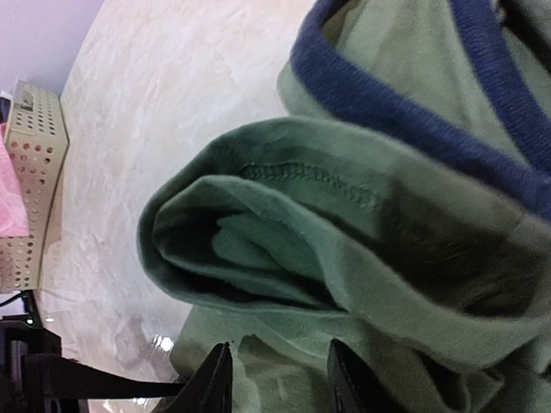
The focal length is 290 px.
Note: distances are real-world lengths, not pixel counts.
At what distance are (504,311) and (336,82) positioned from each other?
3.30 inches

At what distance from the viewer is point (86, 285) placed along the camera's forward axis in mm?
229

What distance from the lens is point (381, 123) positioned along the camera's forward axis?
3.14 inches

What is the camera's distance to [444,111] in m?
0.075

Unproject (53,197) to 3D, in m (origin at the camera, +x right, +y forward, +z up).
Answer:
(-0.292, 0.309, 0.011)

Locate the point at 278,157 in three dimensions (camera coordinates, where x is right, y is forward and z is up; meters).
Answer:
(0.001, 0.102, 0.017)

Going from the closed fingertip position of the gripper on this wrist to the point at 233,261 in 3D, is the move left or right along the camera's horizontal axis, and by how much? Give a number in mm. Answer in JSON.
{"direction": "left", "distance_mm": 18}

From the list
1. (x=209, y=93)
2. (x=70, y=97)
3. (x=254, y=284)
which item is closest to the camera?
(x=254, y=284)

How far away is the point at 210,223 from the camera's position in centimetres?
11.9

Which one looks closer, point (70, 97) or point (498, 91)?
point (498, 91)

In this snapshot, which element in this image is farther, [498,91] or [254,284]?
[254,284]

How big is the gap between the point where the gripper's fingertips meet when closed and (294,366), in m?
0.020

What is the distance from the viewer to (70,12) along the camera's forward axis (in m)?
0.324

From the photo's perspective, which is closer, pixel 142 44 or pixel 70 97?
pixel 142 44

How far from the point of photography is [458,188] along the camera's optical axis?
0.207ft

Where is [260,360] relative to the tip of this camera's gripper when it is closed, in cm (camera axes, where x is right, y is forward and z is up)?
(-0.8, 2.2, -1.4)

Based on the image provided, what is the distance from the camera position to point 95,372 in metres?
0.101

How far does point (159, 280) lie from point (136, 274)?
78 millimetres

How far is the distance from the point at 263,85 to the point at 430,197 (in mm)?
96

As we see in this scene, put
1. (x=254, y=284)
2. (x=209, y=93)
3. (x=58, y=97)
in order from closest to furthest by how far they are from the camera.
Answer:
1. (x=254, y=284)
2. (x=209, y=93)
3. (x=58, y=97)

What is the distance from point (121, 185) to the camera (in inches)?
7.79

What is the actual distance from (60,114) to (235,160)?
38.5cm

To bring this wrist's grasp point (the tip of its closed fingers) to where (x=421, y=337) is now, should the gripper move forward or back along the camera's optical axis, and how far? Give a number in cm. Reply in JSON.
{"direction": "back", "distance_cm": 2.8}

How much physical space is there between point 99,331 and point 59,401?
0.424 ft

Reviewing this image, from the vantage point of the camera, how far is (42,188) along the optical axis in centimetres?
28.6

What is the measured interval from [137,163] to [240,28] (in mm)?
113

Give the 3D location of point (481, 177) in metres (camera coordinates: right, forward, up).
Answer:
(0.052, 0.062, 0.007)
